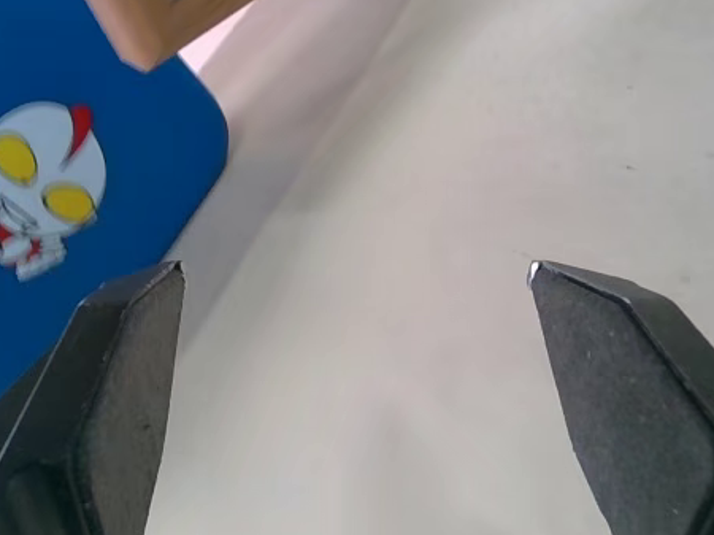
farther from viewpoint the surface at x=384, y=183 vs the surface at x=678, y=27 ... surface at x=384, y=183
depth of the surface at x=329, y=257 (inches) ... 8.6
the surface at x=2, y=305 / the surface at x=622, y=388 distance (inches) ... 10.9
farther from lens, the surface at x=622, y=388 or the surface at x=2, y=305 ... surface at x=2, y=305
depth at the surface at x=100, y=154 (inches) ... 12.1
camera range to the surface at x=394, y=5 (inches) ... 13.4
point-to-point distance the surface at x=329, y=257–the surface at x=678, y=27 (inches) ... 4.9
